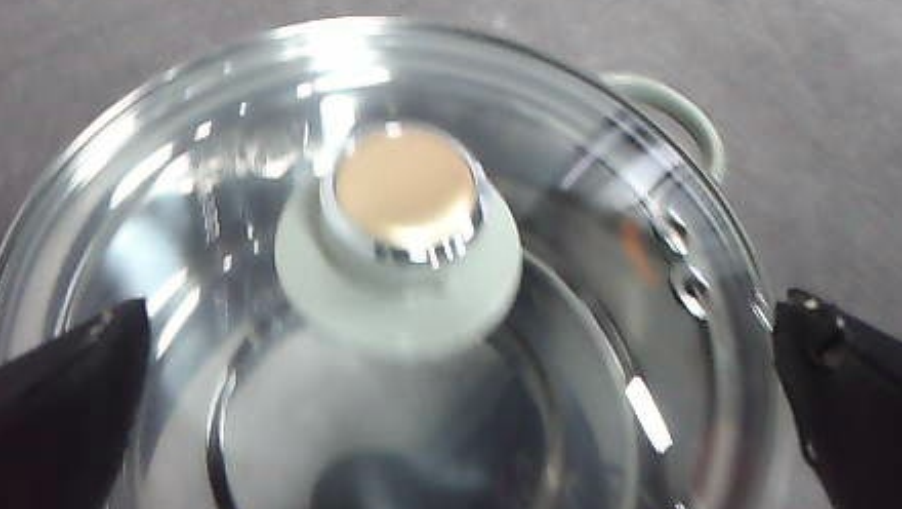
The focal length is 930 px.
### Suppose you tipped the photo onto its side so its top edge faced right. Which of the knob located at (400, 228) or the lid located at (392, 323) would sit nearer the right edge?
The knob

### A caption banner slides in from one edge of the photo. From which edge, bottom or top, must it come to cover the knob located at (400, 228) before the lid located at (392, 323)?
Top

